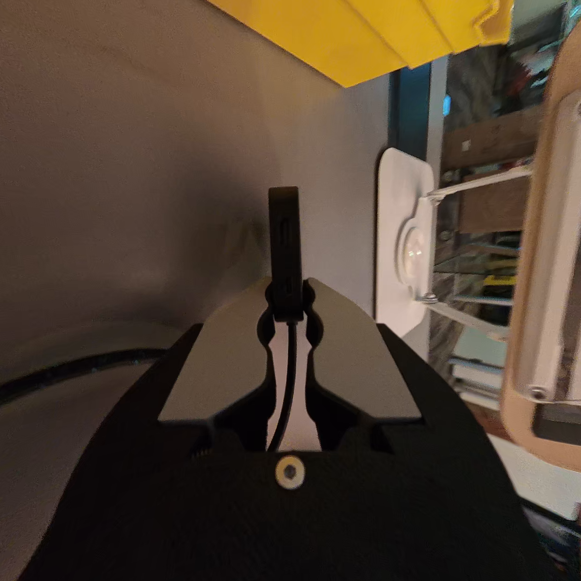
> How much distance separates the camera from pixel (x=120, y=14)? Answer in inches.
Approximately 4.1 inches.
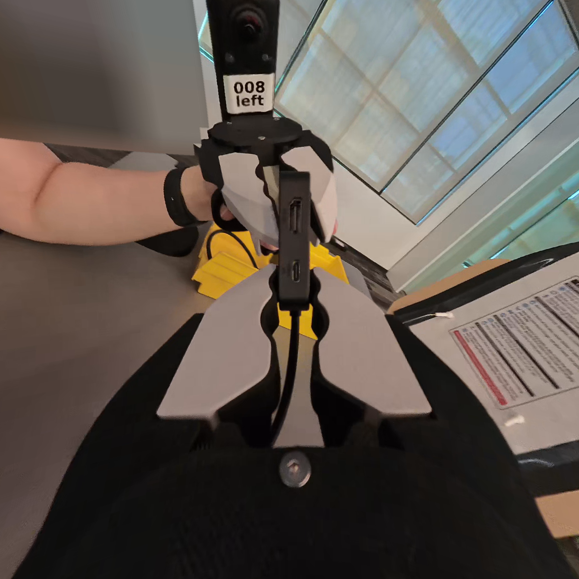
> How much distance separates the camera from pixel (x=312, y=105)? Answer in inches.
Approximately 99.3 inches.
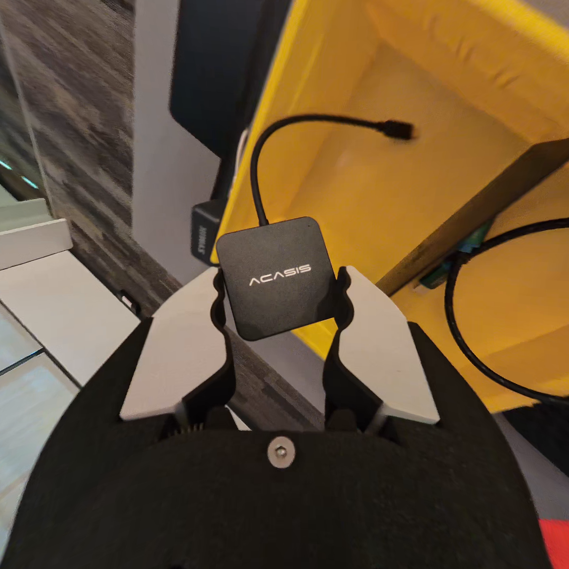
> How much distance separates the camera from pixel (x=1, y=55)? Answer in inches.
Approximately 65.8 inches.
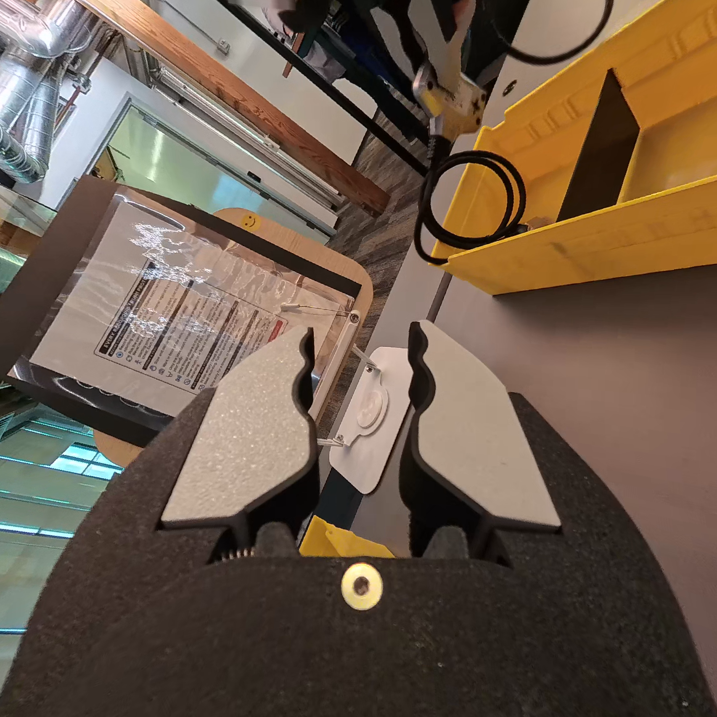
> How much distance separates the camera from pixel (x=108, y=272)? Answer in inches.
Approximately 15.6 inches.
